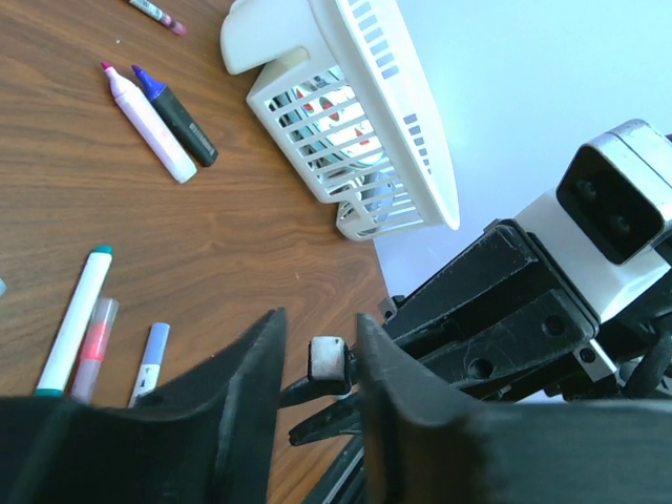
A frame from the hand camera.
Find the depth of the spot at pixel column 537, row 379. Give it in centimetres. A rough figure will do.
Close to 18 cm.
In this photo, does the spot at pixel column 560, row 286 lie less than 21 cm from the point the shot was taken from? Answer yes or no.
Yes.
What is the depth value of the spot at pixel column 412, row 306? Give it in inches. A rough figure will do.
The depth is 7 in.
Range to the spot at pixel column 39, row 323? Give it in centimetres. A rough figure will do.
That's 23 cm.
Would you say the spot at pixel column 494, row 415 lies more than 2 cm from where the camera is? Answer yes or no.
Yes.
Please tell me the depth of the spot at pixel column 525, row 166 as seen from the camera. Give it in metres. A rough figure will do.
It's about 0.68 m away.
